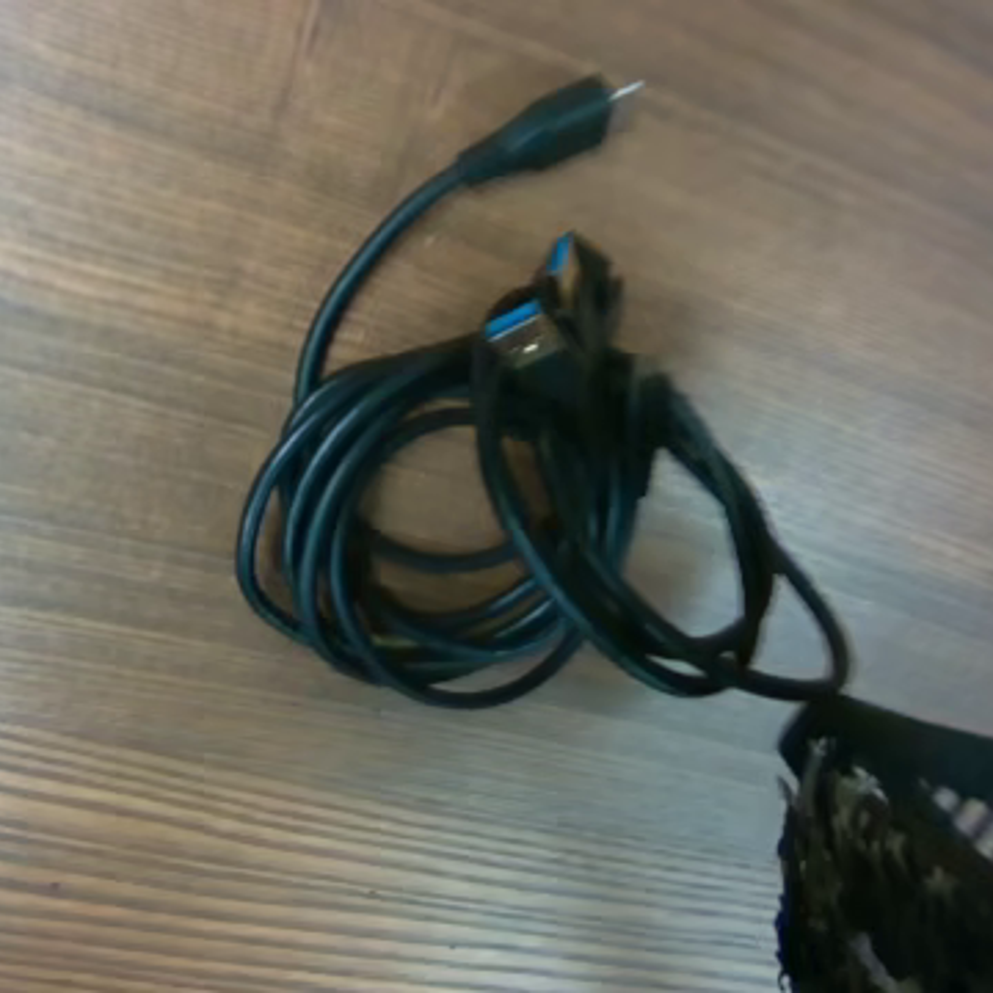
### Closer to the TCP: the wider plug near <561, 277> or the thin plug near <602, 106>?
the wider plug

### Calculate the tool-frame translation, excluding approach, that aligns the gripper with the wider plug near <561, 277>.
right: 4.7 cm; up: 2.1 cm

